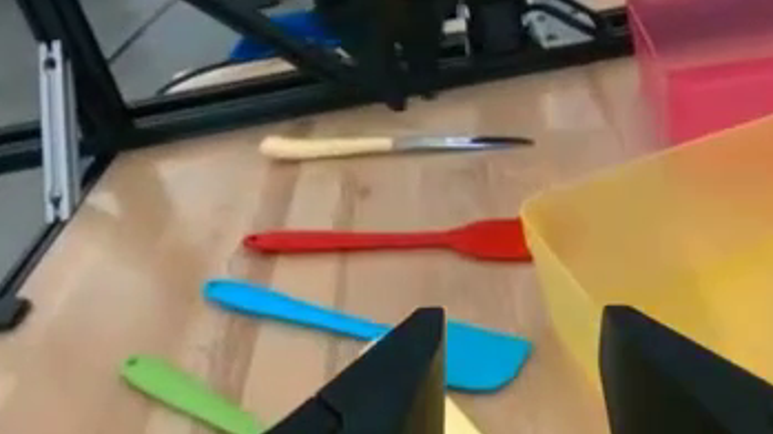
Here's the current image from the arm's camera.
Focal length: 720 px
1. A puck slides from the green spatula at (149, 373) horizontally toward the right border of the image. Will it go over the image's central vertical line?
yes
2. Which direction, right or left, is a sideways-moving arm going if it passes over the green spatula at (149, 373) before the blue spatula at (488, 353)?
right
